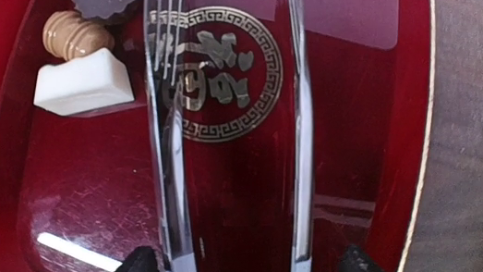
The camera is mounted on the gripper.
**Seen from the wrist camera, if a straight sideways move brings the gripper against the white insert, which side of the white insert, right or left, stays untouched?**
Left

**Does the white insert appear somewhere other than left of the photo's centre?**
No

